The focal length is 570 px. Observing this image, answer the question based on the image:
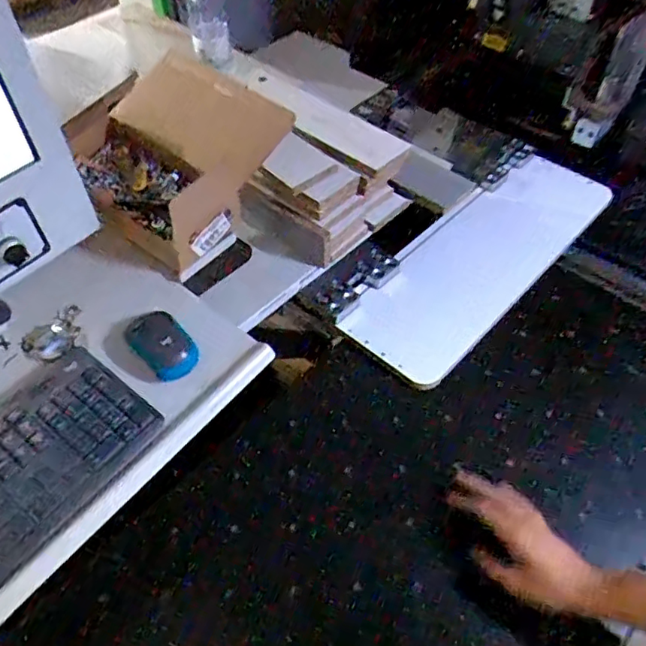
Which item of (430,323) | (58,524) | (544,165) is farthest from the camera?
(544,165)

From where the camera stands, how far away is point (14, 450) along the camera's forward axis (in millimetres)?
559

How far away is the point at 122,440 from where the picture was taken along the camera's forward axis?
0.583 m

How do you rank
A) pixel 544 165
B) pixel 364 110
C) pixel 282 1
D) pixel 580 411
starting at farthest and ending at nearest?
pixel 364 110 > pixel 544 165 > pixel 282 1 > pixel 580 411

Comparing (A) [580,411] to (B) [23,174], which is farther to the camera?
(A) [580,411]

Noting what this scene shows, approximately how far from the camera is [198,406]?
24.25 inches

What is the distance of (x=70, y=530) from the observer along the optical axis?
0.548m

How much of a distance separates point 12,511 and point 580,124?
1.054 m

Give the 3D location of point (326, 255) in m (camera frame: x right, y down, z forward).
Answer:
(0.005, -0.094, 0.795)

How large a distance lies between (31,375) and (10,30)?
34.4cm

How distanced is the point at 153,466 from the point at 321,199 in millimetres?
396

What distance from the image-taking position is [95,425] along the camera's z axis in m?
0.581

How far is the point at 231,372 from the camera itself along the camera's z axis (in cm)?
63.5

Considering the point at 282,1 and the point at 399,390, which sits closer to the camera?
the point at 399,390

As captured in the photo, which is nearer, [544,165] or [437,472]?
[437,472]

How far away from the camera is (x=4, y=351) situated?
0.635 meters

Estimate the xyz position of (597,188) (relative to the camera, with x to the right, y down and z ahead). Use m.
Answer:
(0.509, -0.250, 1.057)

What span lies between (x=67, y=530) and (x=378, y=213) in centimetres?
55.9

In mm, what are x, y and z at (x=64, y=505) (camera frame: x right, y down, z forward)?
(-249, 176, 552)

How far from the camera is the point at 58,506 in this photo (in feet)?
1.803

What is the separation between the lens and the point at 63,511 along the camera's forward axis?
1.804 feet

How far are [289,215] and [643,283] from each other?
0.595 m

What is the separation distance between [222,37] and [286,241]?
1.489 ft
